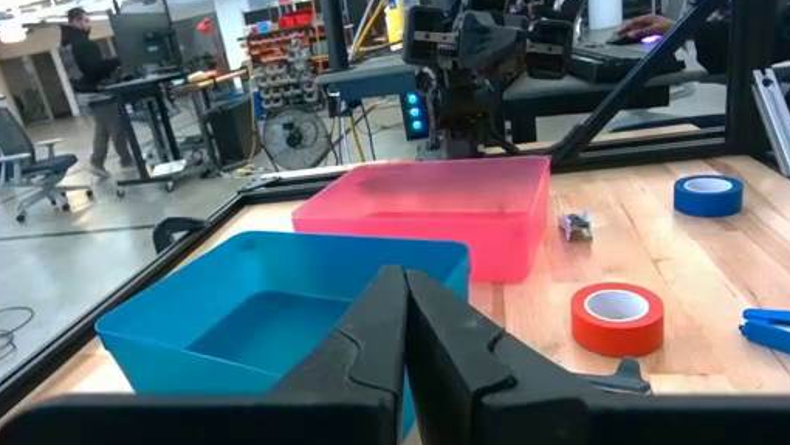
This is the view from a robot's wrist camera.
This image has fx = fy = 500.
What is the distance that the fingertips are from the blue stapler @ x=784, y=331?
0.343 metres
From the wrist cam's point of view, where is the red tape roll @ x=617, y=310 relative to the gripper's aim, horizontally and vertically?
right: 0.182 metres; down: 0.147 metres
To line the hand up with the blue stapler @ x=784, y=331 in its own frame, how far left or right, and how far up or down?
right: 0.263 metres; down: 0.131 metres
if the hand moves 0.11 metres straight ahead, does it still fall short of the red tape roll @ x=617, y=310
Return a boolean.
true
